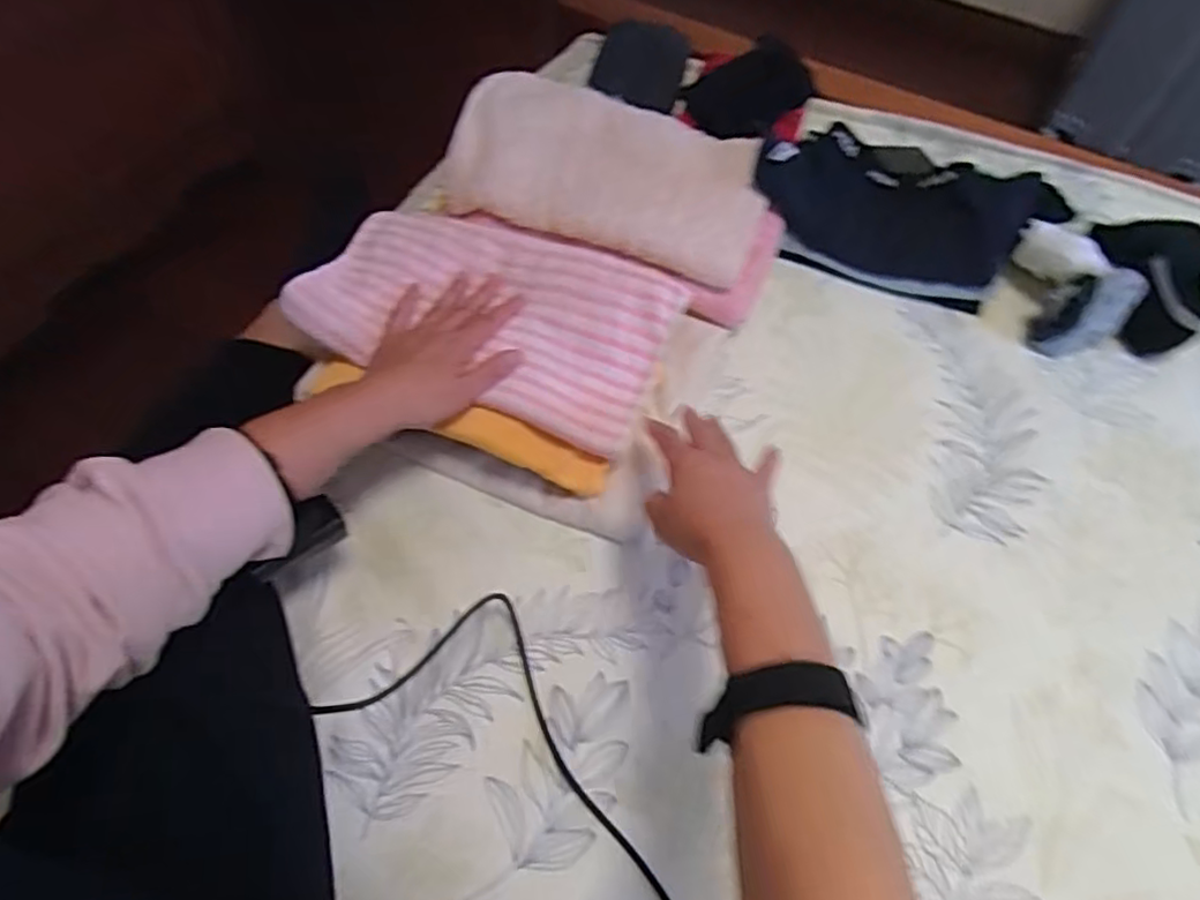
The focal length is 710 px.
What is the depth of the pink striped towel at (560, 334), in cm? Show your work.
Endpoints: (284, 285), (641, 419)
Actual span ~ 32.6 cm
Span in pixels = sqrt((641 - 284)**2 + (419 - 285)**2) = 381 px
Distance from the camera = focal length * actual span / span in pixels = 710 * 32.6 / 381 = 60.8 cm
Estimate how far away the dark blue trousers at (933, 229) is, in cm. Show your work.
Endpoints: (762, 145), (1065, 221)
Actual span ~ 31.0 cm
Span in pixels = sqrt((1065 - 762)**2 + (221 - 145)**2) = 312 px
Distance from the camera = focal length * actual span / span in pixels = 710 * 31.0 / 312 = 70.5 cm
